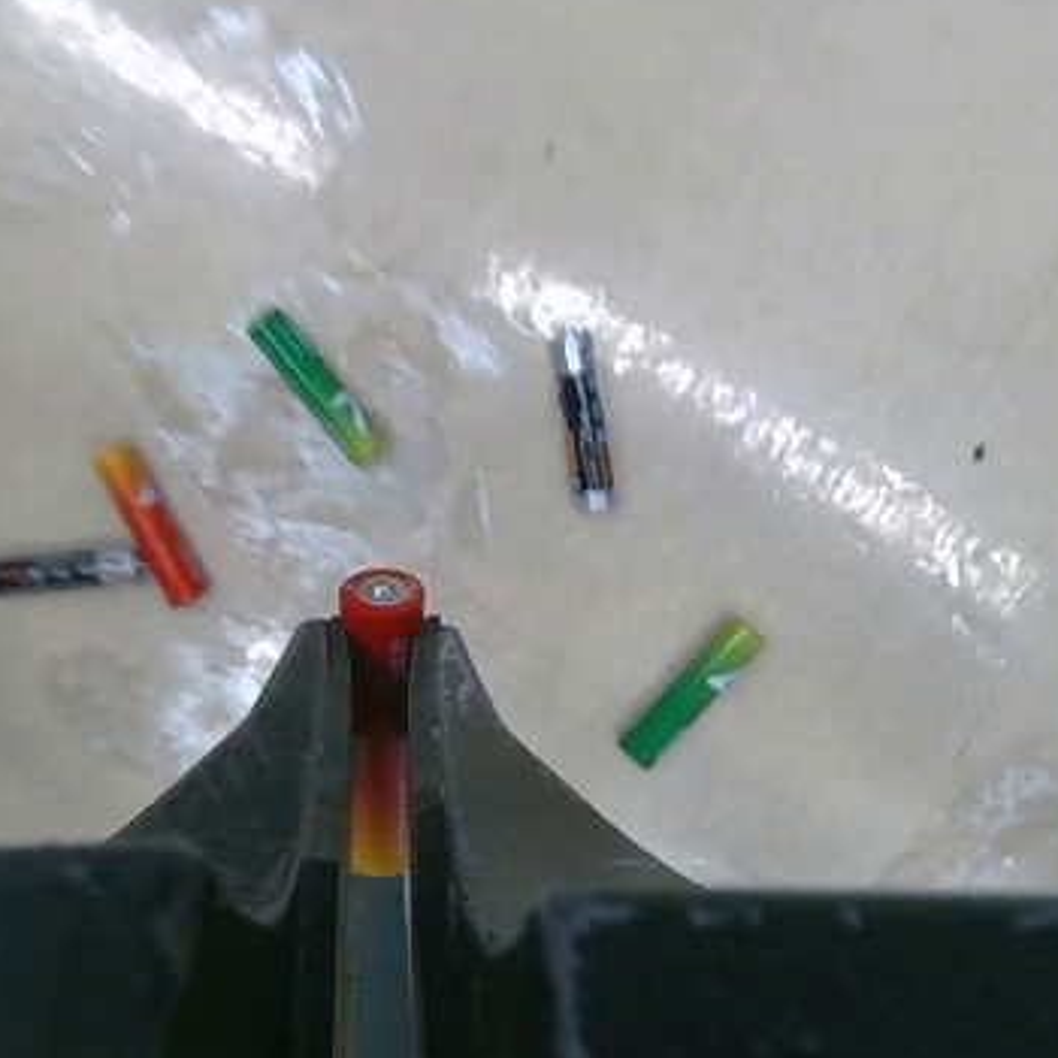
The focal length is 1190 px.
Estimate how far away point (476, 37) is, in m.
0.284
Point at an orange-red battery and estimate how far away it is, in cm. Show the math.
Position in the image: (167, 551)
Edges: (109, 449), (192, 600)
Span in pixels = sqrt((192 - 109)**2 + (600 - 449)**2) = 172 px
Actual span ~ 4.2 cm
Distance = focal length * actual span / span in pixels = 1190 * 4.2 / 172 = 29.1 cm
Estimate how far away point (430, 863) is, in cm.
7.7
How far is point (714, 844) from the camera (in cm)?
29.6
